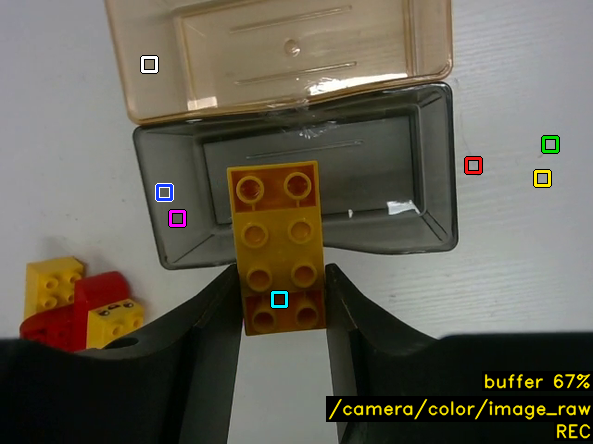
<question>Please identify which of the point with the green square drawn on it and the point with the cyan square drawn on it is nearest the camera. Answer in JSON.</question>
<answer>{"answer": "point with the cyan square drawn on it"}</answer>
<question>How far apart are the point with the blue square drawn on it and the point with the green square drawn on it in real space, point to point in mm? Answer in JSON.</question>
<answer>{"answer_mm": 233}</answer>
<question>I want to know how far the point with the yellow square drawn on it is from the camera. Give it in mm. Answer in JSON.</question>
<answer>{"answer_mm": 226}</answer>
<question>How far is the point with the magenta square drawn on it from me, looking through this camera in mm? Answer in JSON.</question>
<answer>{"answer_mm": 221}</answer>
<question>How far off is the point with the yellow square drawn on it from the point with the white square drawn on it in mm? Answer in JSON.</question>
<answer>{"answer_mm": 243}</answer>
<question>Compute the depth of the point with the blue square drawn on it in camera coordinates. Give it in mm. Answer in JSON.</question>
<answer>{"answer_mm": 210}</answer>
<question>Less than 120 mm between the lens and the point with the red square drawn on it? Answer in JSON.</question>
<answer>{"answer": false}</answer>
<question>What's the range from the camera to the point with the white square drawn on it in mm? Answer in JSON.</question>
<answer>{"answer_mm": 203}</answer>
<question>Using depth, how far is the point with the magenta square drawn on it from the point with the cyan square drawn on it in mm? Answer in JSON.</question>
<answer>{"answer_mm": 111}</answer>
